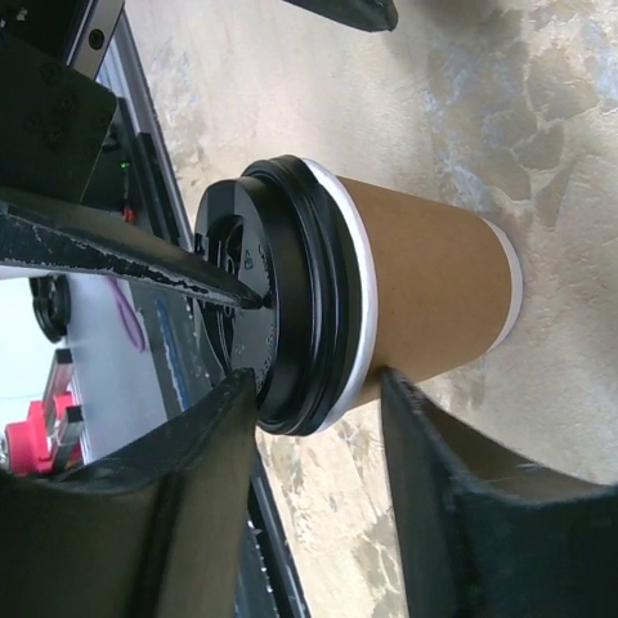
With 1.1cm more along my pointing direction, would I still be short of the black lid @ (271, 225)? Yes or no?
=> yes
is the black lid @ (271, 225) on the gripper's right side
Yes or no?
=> no
